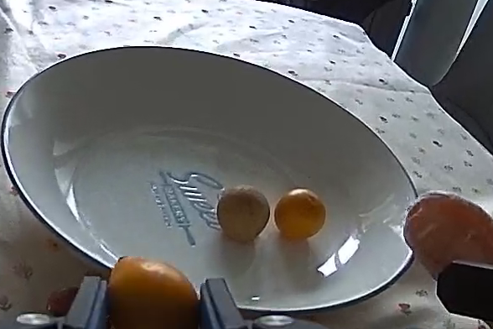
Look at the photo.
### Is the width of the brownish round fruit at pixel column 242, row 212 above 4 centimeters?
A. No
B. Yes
A

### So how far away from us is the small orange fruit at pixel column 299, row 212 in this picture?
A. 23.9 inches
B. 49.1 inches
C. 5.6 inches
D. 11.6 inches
D

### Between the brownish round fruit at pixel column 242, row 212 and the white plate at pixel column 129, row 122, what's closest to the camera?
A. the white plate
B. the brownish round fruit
B

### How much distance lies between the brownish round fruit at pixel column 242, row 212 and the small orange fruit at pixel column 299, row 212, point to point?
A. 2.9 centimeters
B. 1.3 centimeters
A

